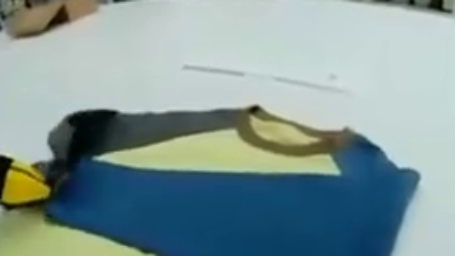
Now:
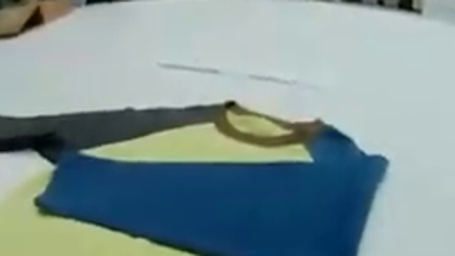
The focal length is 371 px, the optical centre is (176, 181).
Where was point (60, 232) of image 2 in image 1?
[68, 245]
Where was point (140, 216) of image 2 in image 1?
[152, 231]
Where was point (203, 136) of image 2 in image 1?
[223, 143]
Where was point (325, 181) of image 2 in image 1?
[351, 197]
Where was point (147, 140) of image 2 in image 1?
[165, 146]
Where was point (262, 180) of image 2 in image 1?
[284, 194]
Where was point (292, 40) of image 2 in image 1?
[320, 41]
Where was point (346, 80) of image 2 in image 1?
[376, 85]
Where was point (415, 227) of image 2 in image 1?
[446, 250]
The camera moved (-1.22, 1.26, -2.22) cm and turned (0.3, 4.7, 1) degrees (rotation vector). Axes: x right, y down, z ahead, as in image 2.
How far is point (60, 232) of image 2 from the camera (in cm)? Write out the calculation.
Match in image 1: (68, 245)
Lens distortion: too large to triangulate
Estimated depth: about 33.3 cm
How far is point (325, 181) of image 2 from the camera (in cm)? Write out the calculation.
Match in image 1: (351, 197)
Lens distortion: too large to triangulate
Estimated depth: about 32.3 cm
